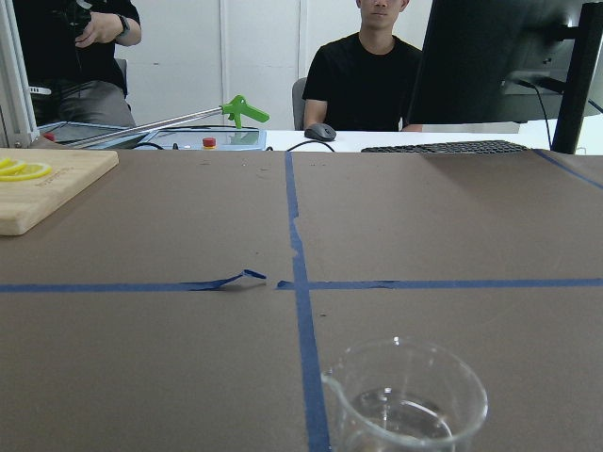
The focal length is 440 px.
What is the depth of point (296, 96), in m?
1.79
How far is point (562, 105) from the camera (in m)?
0.76
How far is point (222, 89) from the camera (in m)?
2.46
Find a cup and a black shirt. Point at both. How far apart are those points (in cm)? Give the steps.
Cup: at (409, 397), depth ~ 22.1 cm
Black shirt: at (365, 87), depth ~ 164.3 cm
Gap across the image ~ 63.3 cm
Depth gap = 164.3 - 22.1 = 142.2 cm
Straight-line distance = sqrt(gap across the image**2 + depth gap**2) = sqrt(63.3**2 + 142.2**2) = 155.7 cm
